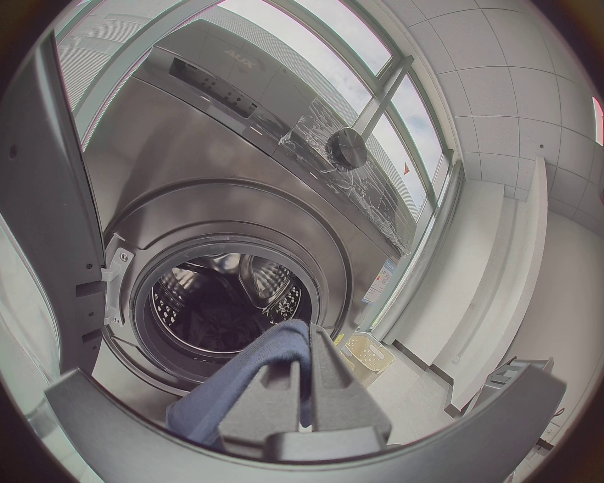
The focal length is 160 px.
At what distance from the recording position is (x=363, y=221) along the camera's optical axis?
26.3cm

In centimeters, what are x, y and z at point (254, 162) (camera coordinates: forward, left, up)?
(17.2, 5.4, 8.9)

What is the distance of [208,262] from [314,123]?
0.46 metres

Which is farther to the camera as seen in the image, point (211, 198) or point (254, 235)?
point (254, 235)

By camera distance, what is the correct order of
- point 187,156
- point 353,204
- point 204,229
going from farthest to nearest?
point 353,204, point 204,229, point 187,156

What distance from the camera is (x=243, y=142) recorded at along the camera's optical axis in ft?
0.52

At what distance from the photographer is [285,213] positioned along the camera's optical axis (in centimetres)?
21.2

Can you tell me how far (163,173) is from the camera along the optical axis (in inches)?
5.28

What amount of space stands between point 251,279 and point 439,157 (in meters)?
2.81

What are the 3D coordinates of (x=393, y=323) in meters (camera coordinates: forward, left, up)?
(1.827, -1.205, -1.088)

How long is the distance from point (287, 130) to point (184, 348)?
0.43m

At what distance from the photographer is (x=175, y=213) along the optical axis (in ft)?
0.51

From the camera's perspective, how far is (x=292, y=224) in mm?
221

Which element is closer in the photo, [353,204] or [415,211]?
[353,204]

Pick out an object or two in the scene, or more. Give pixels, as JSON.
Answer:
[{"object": "cloth", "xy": [252, 371]}]

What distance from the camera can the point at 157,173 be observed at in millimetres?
131

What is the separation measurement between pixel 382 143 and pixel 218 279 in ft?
5.09

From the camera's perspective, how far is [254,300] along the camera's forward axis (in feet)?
1.84
